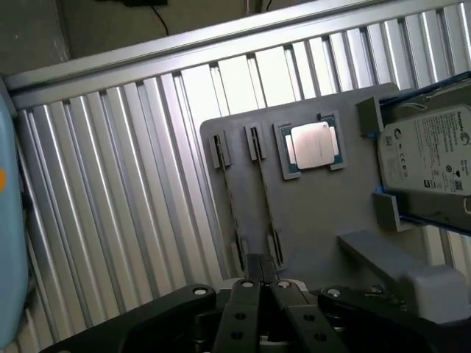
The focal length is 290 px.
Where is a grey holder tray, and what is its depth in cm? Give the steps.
Pixel: (318, 205)
Edges: (218, 216), (379, 184)
Apparent span = √((379 - 218)² + (216 - 184)²) = 164 px
Physical span ≈ 17.0 cm
Depth = focal length · physical span / apparent span = 290 · 17.0 / 164 = 30.1 cm
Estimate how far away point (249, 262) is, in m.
0.141
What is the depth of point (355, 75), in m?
0.300
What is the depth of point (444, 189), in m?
0.208
